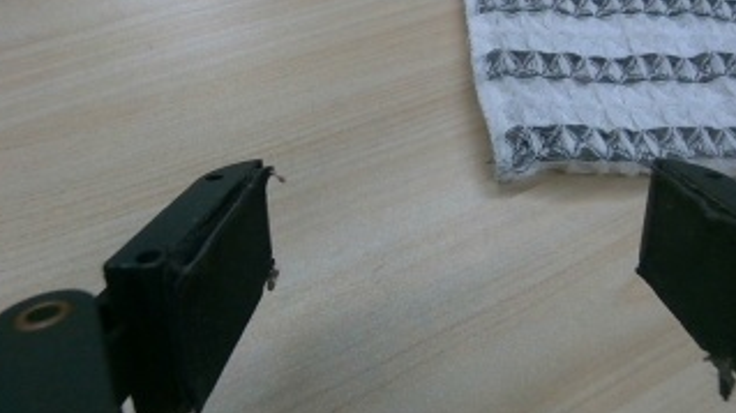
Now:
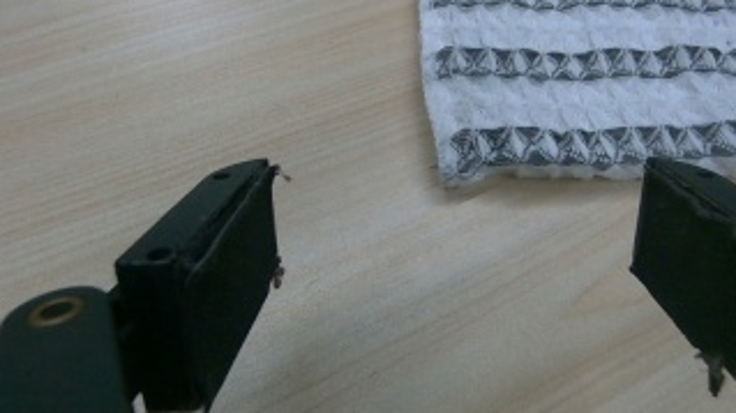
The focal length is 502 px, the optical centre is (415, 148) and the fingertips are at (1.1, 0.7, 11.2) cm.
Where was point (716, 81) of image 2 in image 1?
out of view
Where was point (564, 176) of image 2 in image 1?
[610, 172]
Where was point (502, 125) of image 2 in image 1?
[552, 123]
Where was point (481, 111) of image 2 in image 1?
[531, 110]
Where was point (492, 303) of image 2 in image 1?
[548, 289]
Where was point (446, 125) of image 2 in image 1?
[499, 122]
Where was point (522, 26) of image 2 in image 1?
[565, 32]
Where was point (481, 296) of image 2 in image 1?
[537, 282]
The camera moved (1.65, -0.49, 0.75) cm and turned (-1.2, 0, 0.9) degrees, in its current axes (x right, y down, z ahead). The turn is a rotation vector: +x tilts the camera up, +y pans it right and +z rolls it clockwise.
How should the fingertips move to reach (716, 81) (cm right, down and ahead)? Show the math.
In image 1: out of view, so can't triangulate
Estimated depth ~ 17.2 cm
Right of the camera = (x - centre x) * depth / focal length = (716 - 415) * 17.2 / 502 = 10.3 cm
Down from the camera = (y - centre y) * depth / focal length = (81 - 148) * 17.2 / 502 = -2.3 cm
Offset = (right, down, depth) - fingertips = (10.3, -2.3, 17.2) - (1.1, 0.7, 11.2) = (9.2, -3.0, 6.0) cm
Would the fingertips close on that exact spot? no
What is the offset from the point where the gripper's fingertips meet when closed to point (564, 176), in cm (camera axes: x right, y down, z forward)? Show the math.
In image 1: (610, 172)
Lens distortion: small
Corrected for the turn = (610, 172) rotated by (1.2, 0, -0.9) degrees = (610, 158)
Shift in x = 610 - 564 = 46 px
Pixels from centre = 610 - 415 = 195 px
Depth = (focal length * move right - pixels from centre * move ahead) / shift = (502 * 1.65 - 195 * 0.75) / 46 = (828.3 - 146.25) / 46 = 682.05 / 46 = 14.8 cm
Right of the camera = (x - centre x) * depth / focal length = (564 - 415) * 14.8 / 502 = 4.4 cm
Down from the camera = (y - centre y) * depth / focal length = (176 - 148) * 14.8 / 502 = 0.8 cm
Offset = (right, down, depth) - fingertips = (4.4, 0.8, 14.8) - (1.1, 0.7, 11.2) = (3.3, 0.1, 3.6) cm
Would the fingertips close on that exact spot? no
